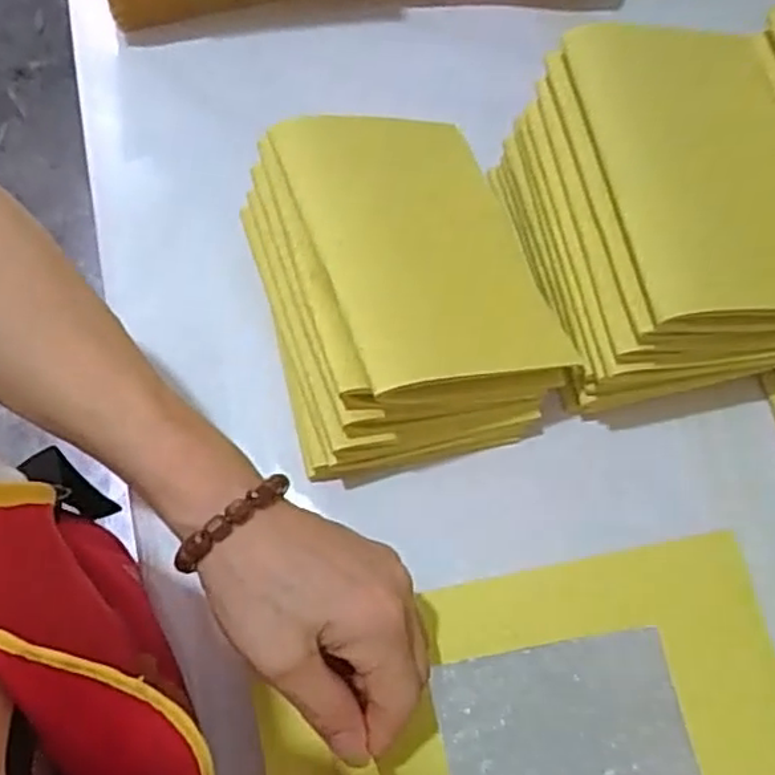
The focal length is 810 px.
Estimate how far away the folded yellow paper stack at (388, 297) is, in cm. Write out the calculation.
Edge pixels: (321, 115), (411, 465)
True span ~ 18.4 cm
Span in pixels = sqrt((411 - 321)**2 + (465 - 115)**2) = 361 px
Depth = focal length * true span / span in pixels = 810 * 18.4 / 361 = 41.3 cm
